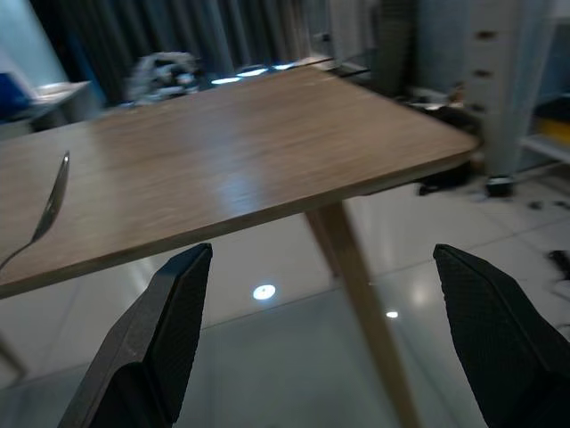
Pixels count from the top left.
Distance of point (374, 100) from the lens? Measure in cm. 57.0 cm
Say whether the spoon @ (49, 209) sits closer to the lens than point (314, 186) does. nope
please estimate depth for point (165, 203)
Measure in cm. 39.8 cm
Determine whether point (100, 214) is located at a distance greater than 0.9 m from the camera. nope
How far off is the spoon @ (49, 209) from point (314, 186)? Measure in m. 0.308 m
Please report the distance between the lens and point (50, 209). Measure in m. 0.424 m
